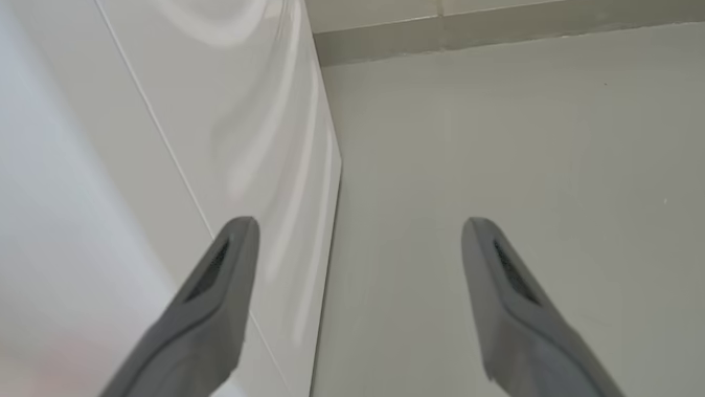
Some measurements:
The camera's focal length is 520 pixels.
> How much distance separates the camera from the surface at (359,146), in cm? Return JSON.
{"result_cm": 82.5}
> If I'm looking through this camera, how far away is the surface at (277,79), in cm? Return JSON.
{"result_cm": 48.9}
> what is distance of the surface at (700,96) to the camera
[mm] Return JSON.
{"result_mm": 760}
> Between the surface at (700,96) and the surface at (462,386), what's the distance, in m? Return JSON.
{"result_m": 0.586}
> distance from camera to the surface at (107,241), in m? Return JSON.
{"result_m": 0.258}
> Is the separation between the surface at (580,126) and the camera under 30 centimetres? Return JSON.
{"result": false}
